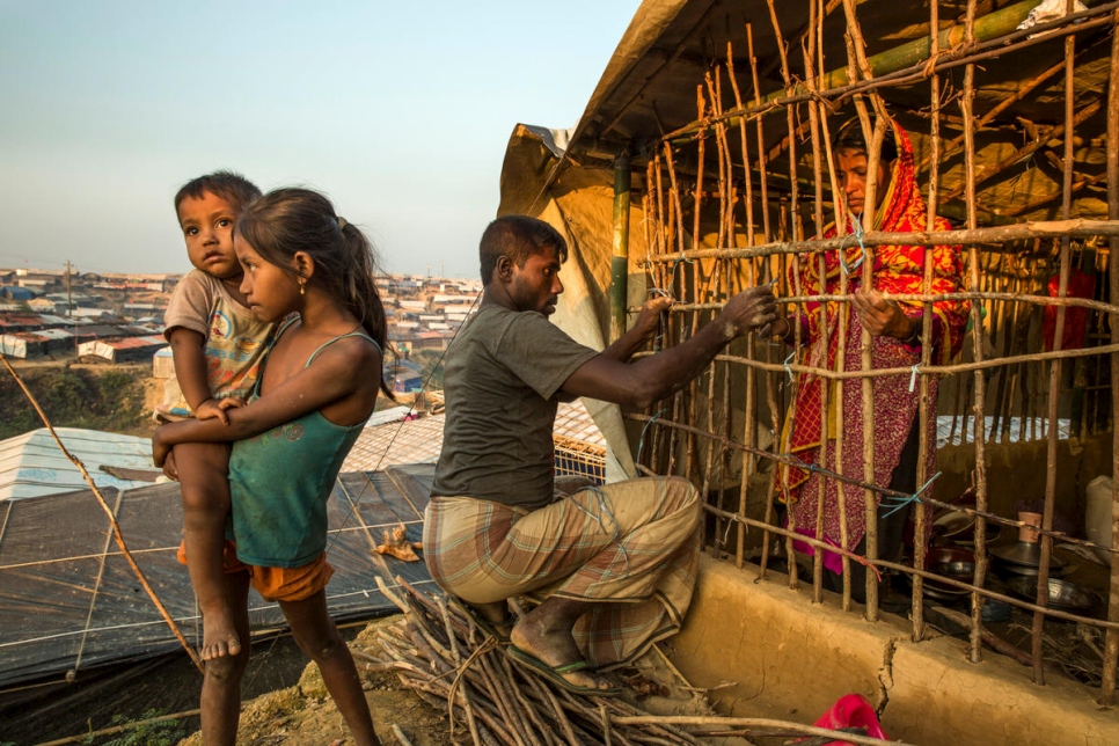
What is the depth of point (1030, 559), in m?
3.21
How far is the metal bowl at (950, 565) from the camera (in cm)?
342.2
